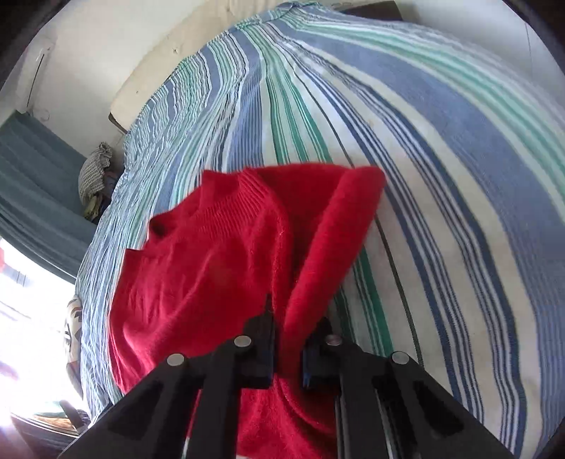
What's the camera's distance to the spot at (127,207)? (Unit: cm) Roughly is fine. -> 59
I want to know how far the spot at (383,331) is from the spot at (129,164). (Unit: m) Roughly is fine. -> 1.69
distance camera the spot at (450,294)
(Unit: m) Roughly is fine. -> 0.09
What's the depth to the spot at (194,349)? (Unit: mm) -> 151
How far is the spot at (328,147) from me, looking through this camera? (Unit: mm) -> 172
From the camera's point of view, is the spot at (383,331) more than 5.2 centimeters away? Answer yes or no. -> yes
